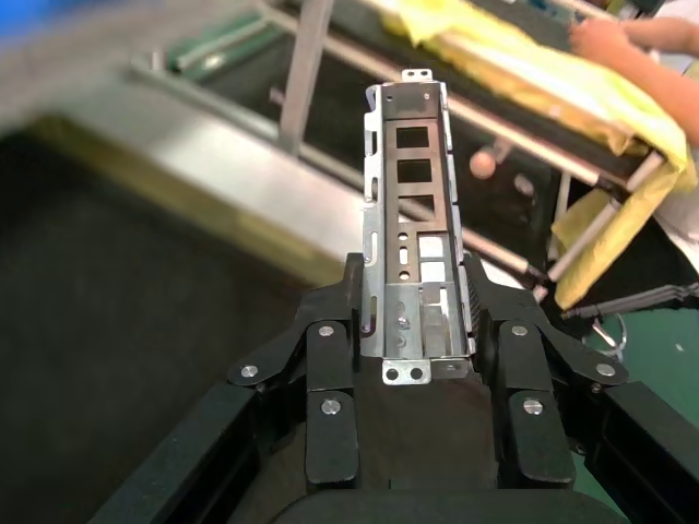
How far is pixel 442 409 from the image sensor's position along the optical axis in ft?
1.284

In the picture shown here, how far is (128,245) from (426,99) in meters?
0.298

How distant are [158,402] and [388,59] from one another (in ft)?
2.647

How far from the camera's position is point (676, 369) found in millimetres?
1813

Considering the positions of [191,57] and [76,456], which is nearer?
[76,456]

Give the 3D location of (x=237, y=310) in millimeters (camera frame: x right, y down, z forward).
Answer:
(-90, 40, 394)

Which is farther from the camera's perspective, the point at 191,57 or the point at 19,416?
the point at 191,57

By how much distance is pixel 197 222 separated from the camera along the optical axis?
1.435 ft

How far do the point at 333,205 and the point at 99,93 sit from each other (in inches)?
11.81

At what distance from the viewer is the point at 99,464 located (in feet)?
0.988

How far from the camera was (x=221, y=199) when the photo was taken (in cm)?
46.2

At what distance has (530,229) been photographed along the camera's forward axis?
51.90 inches

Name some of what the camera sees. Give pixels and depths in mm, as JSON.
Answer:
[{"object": "tray floor", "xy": [51, 328], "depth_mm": 347}]

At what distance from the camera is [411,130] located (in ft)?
0.662

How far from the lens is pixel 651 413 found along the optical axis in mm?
90

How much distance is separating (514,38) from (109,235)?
84.7 cm

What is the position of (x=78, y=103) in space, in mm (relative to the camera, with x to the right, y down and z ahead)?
(-297, -175, 545)

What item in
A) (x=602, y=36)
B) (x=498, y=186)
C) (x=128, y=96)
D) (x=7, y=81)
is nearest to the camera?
(x=7, y=81)
